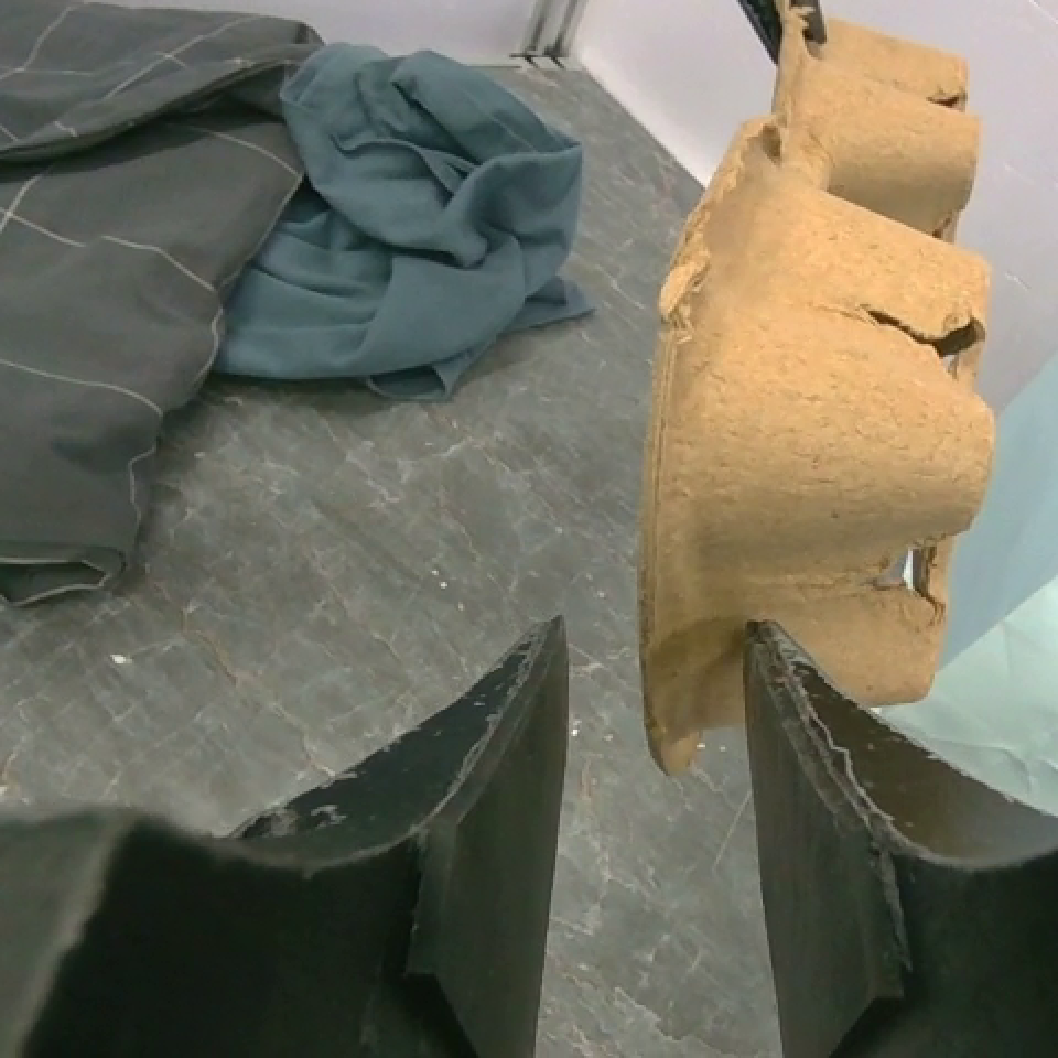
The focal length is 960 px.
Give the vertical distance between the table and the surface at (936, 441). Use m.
Around 0.286 m
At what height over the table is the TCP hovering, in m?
Around 0.240 m
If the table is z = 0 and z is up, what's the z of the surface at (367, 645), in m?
Around 0.000 m
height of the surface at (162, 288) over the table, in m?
Around 0.050 m
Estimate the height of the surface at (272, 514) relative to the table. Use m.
Around 0.000 m
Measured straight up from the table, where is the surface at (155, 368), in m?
Around 0.049 m
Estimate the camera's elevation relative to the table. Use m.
Around 0.354 m
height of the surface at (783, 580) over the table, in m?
Around 0.258 m
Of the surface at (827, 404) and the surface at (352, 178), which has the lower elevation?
The surface at (352, 178)
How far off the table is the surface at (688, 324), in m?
Around 0.285 m
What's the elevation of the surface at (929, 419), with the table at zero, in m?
Around 0.287 m
